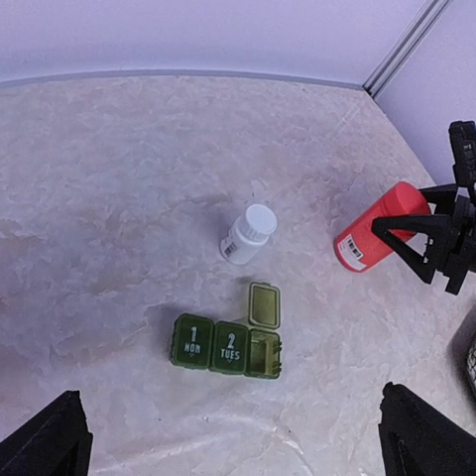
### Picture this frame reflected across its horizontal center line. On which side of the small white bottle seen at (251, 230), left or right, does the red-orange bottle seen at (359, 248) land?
Right

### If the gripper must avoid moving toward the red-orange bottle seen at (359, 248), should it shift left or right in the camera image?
Left

